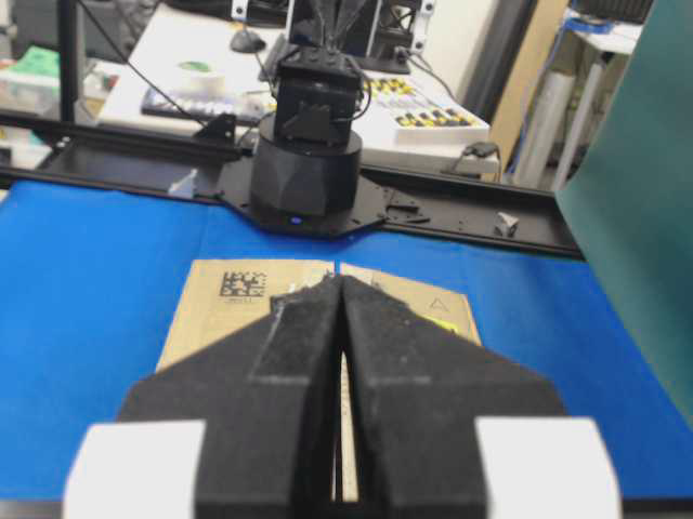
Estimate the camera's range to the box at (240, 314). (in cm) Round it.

The box at (240, 314) sits about 46 centimetres away.

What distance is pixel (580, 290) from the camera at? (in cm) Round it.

Close to 81 centimetres.

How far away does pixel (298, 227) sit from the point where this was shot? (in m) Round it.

I'd say 0.78 metres.

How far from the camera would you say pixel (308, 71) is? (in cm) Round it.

Roughly 70 centimetres from the viewpoint.

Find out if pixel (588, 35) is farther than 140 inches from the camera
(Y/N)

N

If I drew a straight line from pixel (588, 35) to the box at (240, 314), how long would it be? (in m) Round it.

About 2.57 metres.

